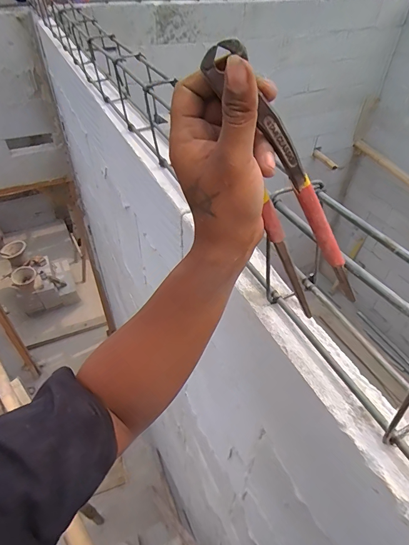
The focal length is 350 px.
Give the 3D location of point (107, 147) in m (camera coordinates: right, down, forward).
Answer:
(-0.299, -0.386, 1.083)

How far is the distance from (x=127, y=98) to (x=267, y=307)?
763 millimetres

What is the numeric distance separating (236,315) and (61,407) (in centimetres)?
74.5

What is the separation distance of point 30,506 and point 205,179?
0.221 metres

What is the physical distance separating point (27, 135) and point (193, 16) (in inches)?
55.29

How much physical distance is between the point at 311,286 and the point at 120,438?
0.900ft

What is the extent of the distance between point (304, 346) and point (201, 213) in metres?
0.227

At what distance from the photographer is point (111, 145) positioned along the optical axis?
1.079m

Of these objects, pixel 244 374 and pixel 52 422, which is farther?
pixel 244 374

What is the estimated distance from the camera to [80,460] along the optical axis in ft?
0.786

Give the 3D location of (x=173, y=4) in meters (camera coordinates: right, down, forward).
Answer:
(-0.193, -1.677, 2.184)

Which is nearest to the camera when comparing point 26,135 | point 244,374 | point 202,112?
point 202,112

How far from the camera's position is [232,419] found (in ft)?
3.026

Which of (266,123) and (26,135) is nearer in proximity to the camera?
(266,123)

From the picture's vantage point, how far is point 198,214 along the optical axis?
0.791ft

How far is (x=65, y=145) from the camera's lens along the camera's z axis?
7.903ft

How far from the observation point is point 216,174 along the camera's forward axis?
0.219m

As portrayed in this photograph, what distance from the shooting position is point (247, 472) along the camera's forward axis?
0.660m

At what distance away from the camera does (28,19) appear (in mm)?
1745

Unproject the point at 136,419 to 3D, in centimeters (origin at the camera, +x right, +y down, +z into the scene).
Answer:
(-6.0, 13.0, 30.9)

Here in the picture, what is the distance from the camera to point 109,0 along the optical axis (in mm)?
1960

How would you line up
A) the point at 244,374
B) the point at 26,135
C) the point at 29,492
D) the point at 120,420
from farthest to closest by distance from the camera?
the point at 26,135 → the point at 244,374 → the point at 120,420 → the point at 29,492

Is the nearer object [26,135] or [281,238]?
[281,238]
